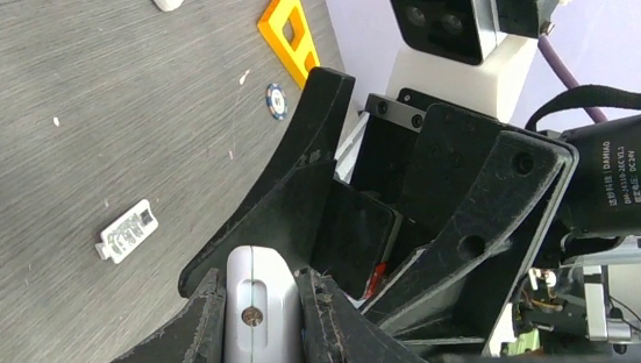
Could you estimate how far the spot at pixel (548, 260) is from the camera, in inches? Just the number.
12.3
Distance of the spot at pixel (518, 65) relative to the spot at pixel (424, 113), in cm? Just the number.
4.1
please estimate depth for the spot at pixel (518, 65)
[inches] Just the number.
8.3
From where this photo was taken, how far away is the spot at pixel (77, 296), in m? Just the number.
0.299
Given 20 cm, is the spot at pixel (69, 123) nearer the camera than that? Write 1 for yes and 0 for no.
0
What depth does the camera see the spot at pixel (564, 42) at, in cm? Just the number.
70.6
